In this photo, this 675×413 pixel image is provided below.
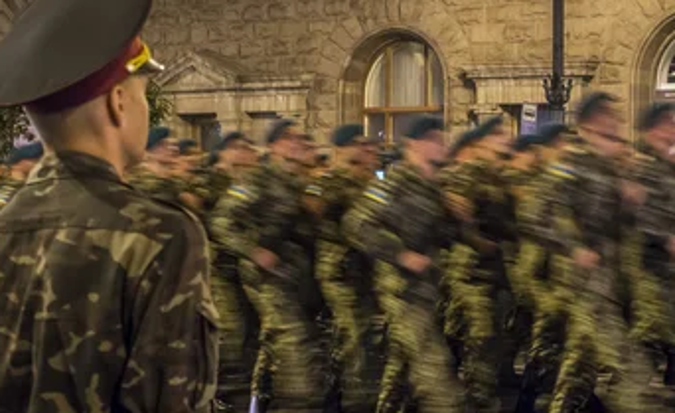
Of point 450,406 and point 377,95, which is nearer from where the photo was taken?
point 450,406

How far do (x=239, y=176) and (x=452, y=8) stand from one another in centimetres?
1976

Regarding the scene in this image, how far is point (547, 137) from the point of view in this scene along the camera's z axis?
10448 millimetres

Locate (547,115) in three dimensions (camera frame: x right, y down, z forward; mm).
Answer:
(4166, -1803, 27713)

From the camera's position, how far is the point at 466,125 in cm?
2921

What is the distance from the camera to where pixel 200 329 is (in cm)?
230

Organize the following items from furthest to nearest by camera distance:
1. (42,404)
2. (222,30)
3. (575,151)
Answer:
(222,30)
(575,151)
(42,404)

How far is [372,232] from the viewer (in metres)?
8.75

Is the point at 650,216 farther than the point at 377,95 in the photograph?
No

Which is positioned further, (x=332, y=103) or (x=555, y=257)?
(x=332, y=103)

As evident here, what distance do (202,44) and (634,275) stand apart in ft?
84.4

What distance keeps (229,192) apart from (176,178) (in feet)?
5.79

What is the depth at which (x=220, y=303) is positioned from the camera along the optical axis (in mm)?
11205

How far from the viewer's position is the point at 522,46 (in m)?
28.4

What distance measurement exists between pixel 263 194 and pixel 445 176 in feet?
4.30

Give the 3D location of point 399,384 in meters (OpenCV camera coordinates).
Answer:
(0.40, 1.13, 8.90)

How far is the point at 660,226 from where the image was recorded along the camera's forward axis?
8.29 meters

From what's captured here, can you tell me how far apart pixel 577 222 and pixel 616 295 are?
1.80 feet

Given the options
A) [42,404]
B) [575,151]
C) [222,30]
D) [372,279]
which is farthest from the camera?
[222,30]

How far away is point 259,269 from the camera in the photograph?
9886 millimetres

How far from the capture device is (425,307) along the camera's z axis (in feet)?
28.9

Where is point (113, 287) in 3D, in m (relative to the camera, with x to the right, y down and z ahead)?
(-0.36, 0.13, 2.27)

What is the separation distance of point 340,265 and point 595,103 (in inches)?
99.7
